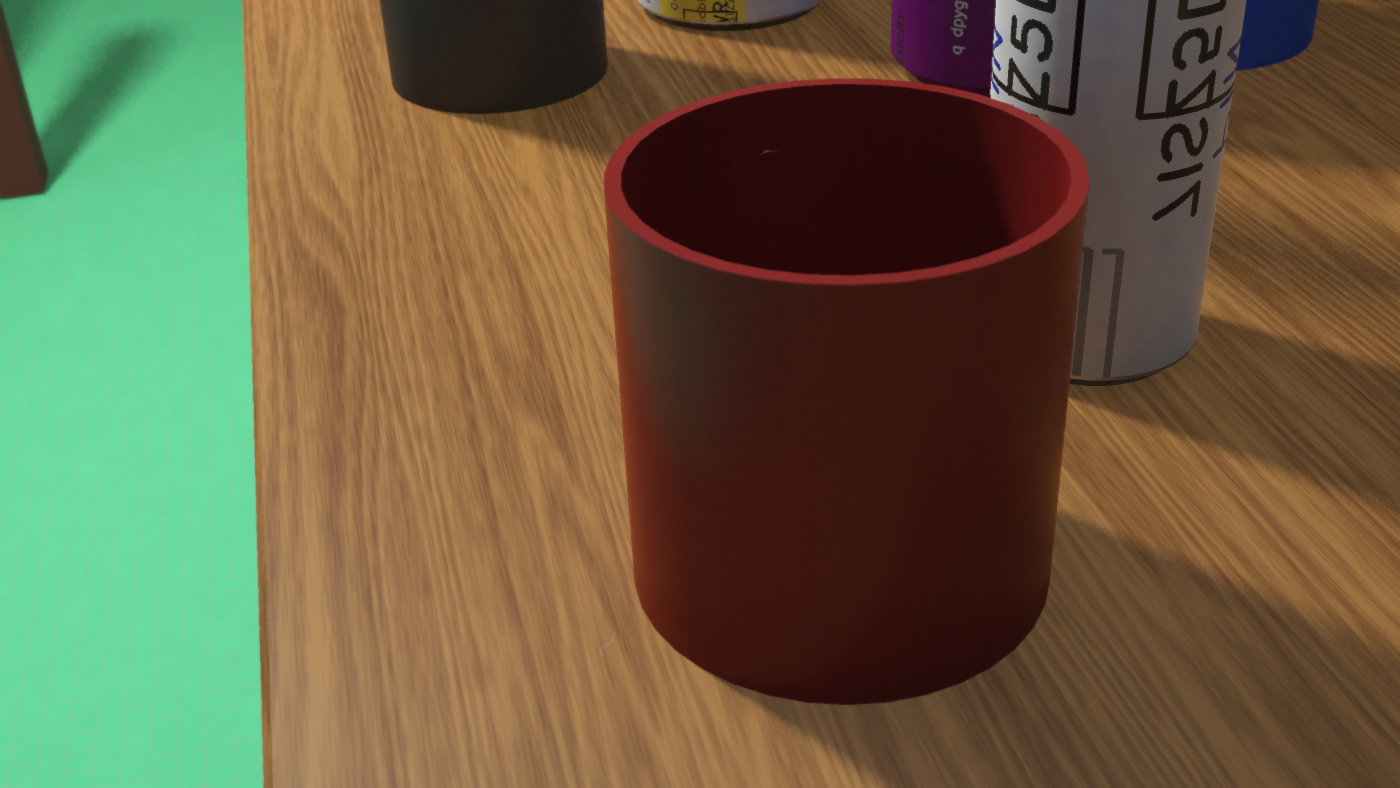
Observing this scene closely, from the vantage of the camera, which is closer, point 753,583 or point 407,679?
point 753,583

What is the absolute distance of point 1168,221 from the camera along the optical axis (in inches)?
14.07

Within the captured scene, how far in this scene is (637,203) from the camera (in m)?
0.301

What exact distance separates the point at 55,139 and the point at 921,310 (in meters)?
2.171

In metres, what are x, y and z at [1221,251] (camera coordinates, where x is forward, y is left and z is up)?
(0.437, -0.141, 0.039)

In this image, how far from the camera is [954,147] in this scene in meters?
0.316

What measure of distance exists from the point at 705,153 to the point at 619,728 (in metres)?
0.111

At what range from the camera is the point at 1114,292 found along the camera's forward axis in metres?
0.365

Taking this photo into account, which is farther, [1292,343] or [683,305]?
[1292,343]

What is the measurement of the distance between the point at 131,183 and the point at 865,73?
67.25 inches

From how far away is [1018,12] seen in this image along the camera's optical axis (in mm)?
346

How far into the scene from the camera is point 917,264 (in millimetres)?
334

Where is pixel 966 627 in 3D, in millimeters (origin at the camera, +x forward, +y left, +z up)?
(293, -48, -42)

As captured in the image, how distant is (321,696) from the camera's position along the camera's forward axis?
0.304m

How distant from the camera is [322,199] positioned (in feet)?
1.598

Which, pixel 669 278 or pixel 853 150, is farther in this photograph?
pixel 853 150

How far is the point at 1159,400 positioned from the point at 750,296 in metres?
0.159
